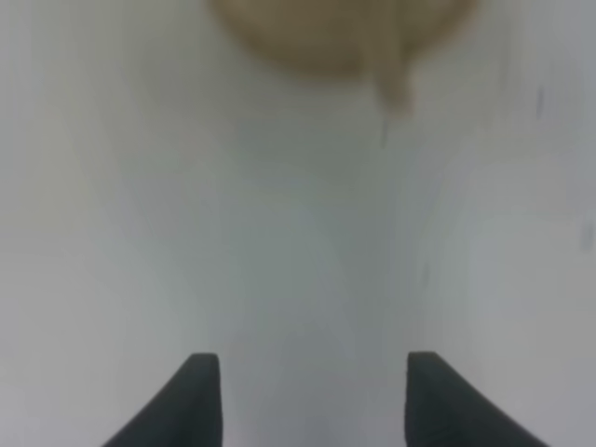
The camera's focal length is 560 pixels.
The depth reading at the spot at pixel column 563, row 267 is 9 inches.
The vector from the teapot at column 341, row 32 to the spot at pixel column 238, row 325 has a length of 5 inches.
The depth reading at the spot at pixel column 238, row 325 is 10 inches.
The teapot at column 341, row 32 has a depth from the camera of 8 inches.
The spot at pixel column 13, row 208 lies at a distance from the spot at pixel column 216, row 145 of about 4 inches.
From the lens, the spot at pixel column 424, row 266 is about 9 inches away.
